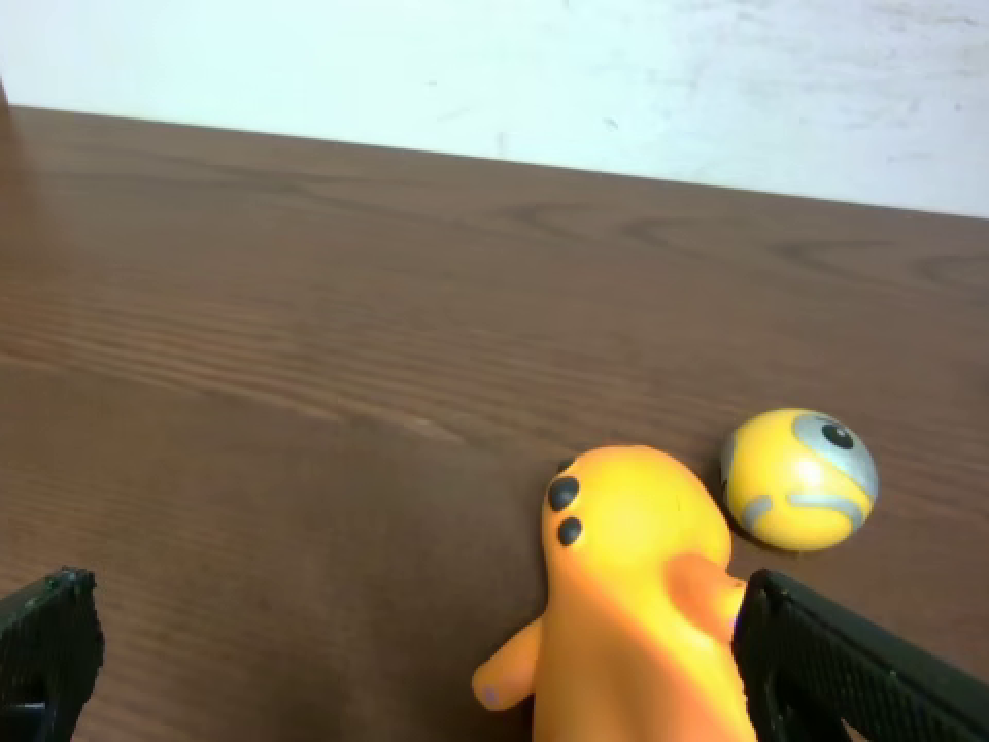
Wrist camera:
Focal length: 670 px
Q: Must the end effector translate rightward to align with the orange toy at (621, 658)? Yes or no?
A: yes
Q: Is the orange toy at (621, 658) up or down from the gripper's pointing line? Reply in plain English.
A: In the gripper frame, the vertical direction toward the orange toy at (621, 658) is down.
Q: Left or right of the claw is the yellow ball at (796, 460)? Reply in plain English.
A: To reach the yellow ball at (796, 460), the hand has to go right.
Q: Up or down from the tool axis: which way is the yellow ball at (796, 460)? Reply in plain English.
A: In the tool frame, the vertical direction toward the yellow ball at (796, 460) is down.
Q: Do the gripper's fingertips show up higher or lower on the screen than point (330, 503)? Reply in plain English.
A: In the picture, the gripper's fingertips appear lower than point (330, 503).
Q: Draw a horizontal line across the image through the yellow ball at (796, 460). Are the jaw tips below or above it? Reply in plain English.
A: The jaw tips appear below the yellow ball at (796, 460) in the image.
